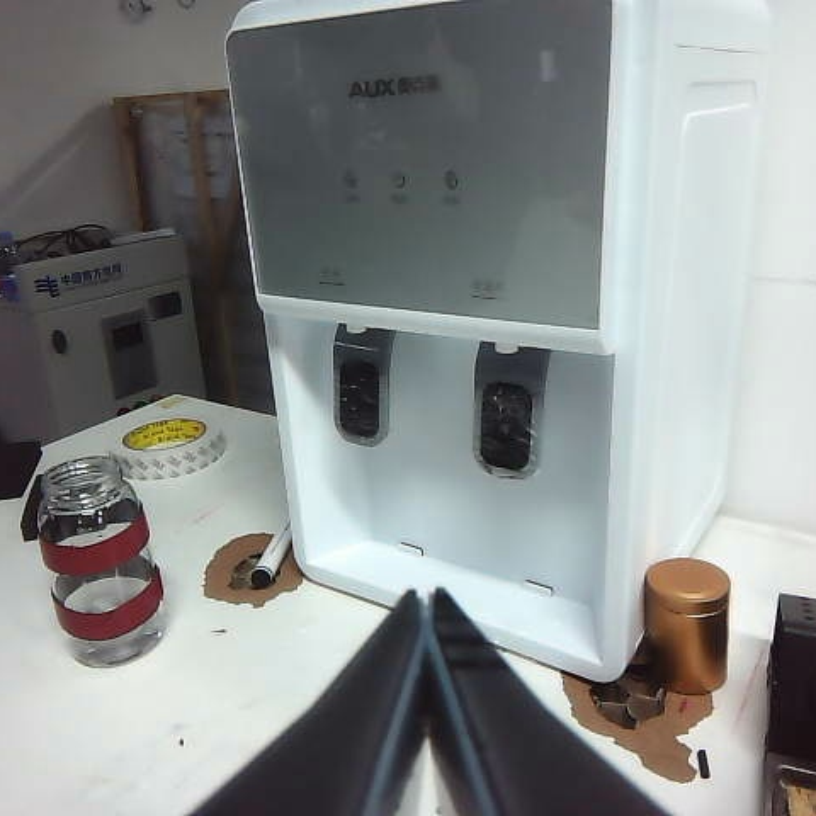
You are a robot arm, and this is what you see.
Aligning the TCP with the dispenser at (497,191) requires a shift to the right.
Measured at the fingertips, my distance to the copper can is 15.2 in.
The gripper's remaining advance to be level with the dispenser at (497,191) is 12.2 in.
